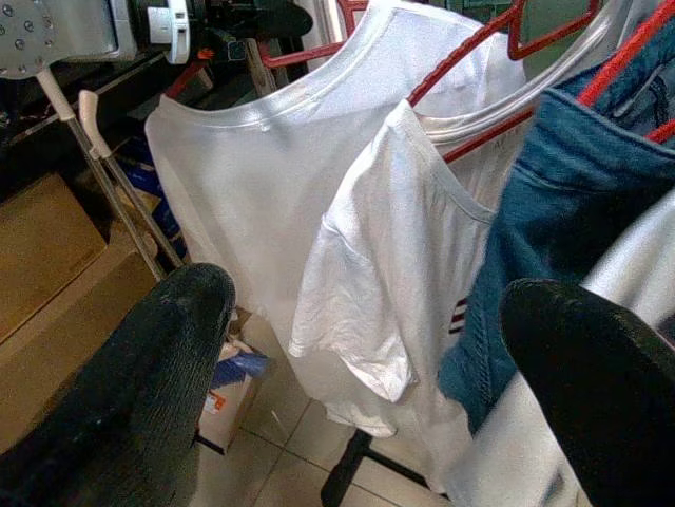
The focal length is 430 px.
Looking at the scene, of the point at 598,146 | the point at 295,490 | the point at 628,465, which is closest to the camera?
the point at 628,465

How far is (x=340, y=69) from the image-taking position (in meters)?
0.392

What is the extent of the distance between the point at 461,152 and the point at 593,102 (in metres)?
0.131

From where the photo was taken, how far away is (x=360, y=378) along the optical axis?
1.594 ft

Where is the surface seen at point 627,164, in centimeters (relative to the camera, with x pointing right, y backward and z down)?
(13.9, -20.3, -4.0)

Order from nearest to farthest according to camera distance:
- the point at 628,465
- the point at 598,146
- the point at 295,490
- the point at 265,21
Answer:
1. the point at 628,465
2. the point at 598,146
3. the point at 265,21
4. the point at 295,490

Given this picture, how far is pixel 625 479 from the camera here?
6.7 cm

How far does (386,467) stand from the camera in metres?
0.870

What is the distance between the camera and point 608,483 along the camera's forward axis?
7.2 centimetres

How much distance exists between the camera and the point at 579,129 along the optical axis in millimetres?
209

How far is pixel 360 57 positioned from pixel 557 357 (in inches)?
14.37

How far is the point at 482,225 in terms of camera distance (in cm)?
37.0

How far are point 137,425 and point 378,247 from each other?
32.2cm

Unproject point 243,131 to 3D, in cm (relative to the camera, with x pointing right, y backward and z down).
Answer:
(-9.5, -43.0, -11.7)

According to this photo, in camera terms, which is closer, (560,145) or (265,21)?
(560,145)

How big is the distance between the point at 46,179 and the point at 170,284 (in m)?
1.008

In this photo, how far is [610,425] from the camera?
0.069m

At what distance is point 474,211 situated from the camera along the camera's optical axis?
357 mm

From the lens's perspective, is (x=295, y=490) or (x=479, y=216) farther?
(x=295, y=490)

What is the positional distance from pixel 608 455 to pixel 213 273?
8.1 centimetres

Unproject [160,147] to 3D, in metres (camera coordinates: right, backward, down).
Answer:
(-0.188, -0.454, -0.106)

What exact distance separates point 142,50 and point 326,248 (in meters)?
0.206

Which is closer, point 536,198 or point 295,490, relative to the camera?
point 536,198
